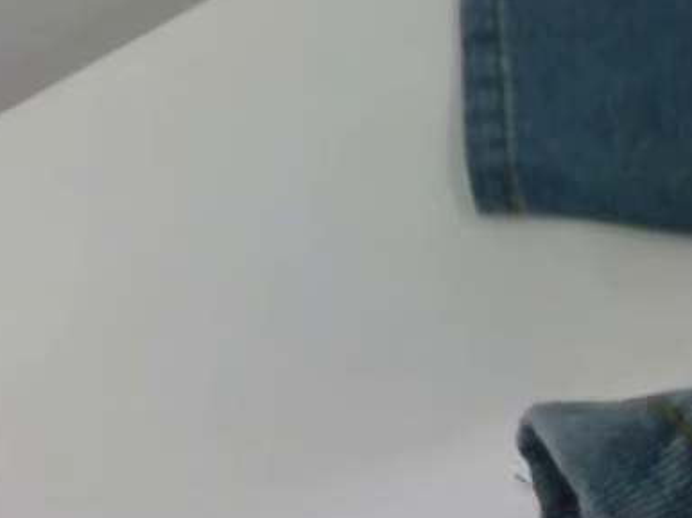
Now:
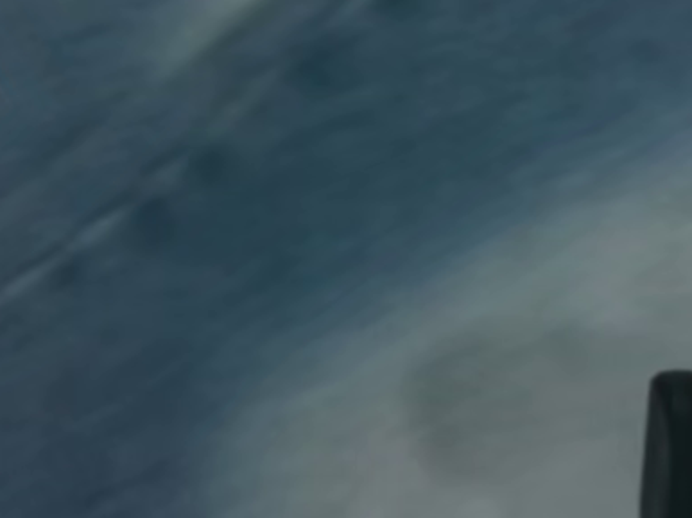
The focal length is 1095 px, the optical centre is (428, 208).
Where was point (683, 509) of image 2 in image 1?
on the gripper
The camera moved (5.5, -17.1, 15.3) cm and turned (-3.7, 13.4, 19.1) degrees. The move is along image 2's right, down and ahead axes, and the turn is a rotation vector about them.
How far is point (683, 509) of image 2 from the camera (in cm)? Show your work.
Same point in image 1: it moves with the camera, so can't triangulate
Depth ≈ 9.7 cm
